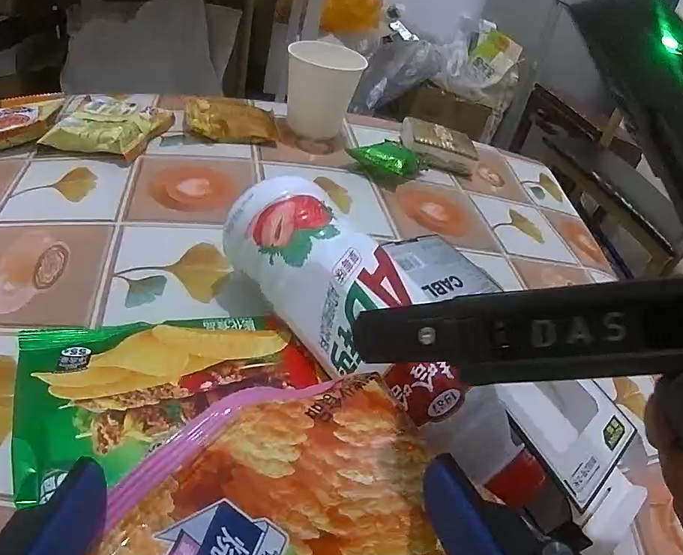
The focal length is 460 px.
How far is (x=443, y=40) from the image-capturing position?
6.463 ft

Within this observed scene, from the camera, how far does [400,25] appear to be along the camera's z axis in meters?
1.762

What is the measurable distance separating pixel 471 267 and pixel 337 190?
135mm

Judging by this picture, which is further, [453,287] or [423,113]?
[423,113]

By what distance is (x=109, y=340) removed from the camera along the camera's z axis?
192 millimetres

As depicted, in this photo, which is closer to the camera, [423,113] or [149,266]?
[149,266]

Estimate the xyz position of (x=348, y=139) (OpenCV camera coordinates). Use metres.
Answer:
(0.011, -0.139, 0.453)

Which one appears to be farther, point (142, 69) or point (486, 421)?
point (142, 69)

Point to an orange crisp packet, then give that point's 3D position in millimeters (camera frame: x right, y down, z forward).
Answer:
(302,511), at (-9, 60, 108)

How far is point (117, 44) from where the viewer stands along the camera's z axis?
1104mm

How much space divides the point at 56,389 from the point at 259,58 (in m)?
1.612

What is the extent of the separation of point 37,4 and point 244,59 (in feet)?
2.909

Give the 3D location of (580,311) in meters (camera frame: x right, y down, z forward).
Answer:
(0.051, 0.005, 0.089)

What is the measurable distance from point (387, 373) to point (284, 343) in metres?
0.054

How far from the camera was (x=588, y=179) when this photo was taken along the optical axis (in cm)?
89.1

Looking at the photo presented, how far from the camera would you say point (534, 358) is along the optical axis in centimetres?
9.5

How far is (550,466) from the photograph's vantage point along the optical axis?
0.633ft

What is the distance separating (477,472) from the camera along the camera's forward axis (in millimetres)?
163

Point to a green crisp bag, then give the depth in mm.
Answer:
(115, 391), 154 mm
